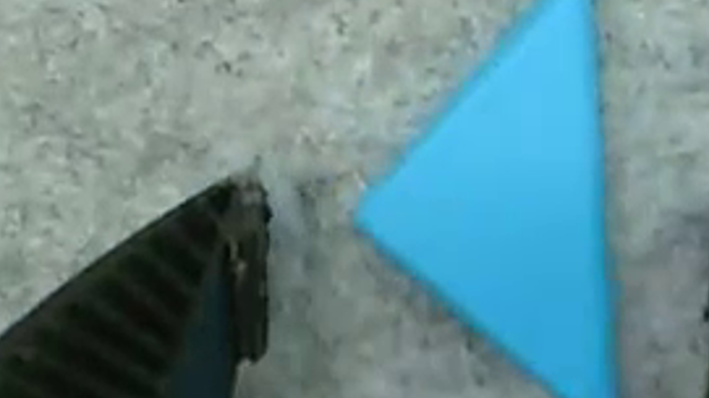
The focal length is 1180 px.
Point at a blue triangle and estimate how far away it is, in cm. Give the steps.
Pixel: (514, 200)
Edges: (356, 211), (604, 198)
Size in the image = sqrt((604 - 356)**2 + (211 - 198)**2) = 248 px
True size ~ 2.4 cm
Distance = focal length * true size / size in the image = 1180 * 2.4 / 248 = 11.4 cm
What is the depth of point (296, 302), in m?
0.13
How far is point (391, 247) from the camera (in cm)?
11.6
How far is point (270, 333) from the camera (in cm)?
12.8
